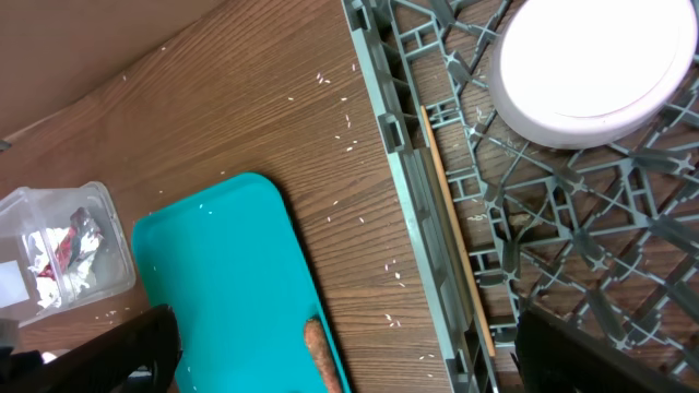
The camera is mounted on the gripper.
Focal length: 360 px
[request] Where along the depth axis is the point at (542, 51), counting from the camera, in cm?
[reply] 21.6 cm.
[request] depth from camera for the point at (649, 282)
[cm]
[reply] 28.5 cm.
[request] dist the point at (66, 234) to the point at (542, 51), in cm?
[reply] 70.2 cm.
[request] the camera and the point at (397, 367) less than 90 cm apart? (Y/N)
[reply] Y.
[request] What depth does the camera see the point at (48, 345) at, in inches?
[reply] 29.4 in.
